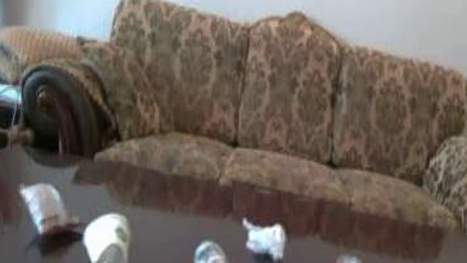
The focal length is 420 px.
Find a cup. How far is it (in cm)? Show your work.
Pixel: (107, 236)
Endpoints: (85, 246), (128, 246)
Span in pixels = 128 - 85 = 43 px
Real span: about 7.8 cm
Distance from the camera = focal length * real span / span in pixels = 420 * 7.8 / 43 = 76.2 cm
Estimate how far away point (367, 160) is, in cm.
239.2
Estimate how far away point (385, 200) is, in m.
1.90
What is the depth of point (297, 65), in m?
2.40
